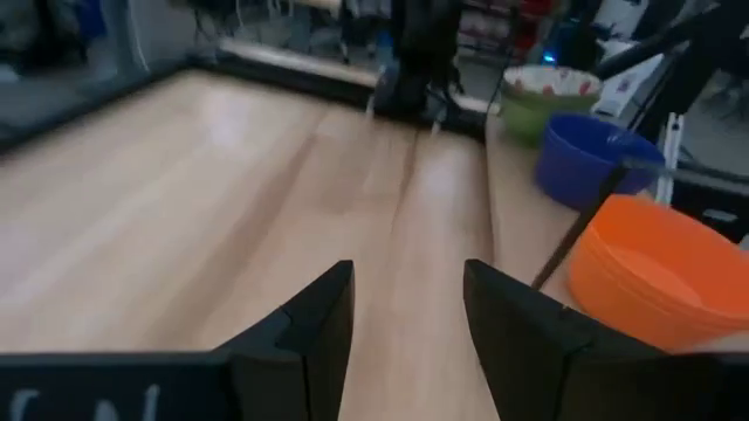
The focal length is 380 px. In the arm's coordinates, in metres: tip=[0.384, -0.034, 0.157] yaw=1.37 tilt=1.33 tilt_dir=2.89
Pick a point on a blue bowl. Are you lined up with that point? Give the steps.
Blue bowl: pixel (574, 181)
Spot straight below the gripper: below the picture
Offset right in the picture ~ 0.202 m
Offset up in the picture ~ 0.248 m
Picture right, in the arm's axes = (cos(yaw), sin(yaw)) = (cos(1.37), sin(1.37)) = (0.199, 0.980)
Picture up, in the arm's axes = (-sin(yaw), cos(yaw)) = (-0.980, 0.199)
Move = offset right * picture right + offset up * picture up = 0.202 * (0.199, 0.980) + 0.248 * (-0.980, 0.199) = (-0.203, 0.247) m
Target = tip + move = (0.384, -0.034) + (-0.203, 0.247) = (0.181, 0.213) m
Distance to move = sqrt((-0.203)**2 + 0.247**2) = 0.320 m
Lined up (within 0.02 m)? 0.320 >= 0.02, so no
